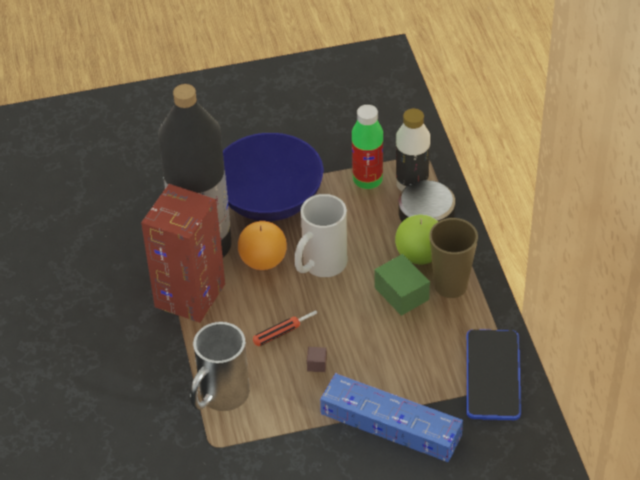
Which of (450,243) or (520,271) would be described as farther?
(520,271)

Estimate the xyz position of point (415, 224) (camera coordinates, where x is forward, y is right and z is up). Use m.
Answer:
(2.385, 0.139, 0.023)

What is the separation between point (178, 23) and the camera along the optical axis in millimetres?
4136

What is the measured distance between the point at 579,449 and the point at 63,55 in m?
1.675

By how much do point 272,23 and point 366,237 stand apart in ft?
5.778

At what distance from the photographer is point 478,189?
12.225 feet

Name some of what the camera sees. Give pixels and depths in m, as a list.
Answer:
- mug (220, 368): 2.183 m

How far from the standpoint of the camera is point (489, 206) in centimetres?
369.1

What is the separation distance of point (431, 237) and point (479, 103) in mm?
1649

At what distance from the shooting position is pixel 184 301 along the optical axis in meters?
2.337

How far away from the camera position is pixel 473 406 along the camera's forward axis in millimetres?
2240

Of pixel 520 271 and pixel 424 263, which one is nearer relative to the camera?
pixel 424 263

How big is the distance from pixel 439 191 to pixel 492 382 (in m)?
0.345

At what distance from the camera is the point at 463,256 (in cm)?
229.9

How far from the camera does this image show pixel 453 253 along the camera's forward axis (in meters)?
2.291

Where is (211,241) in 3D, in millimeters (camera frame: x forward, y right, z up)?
(2302, -153, -2)

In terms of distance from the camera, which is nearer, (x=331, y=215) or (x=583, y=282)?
(x=331, y=215)

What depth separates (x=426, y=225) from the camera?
7.819ft
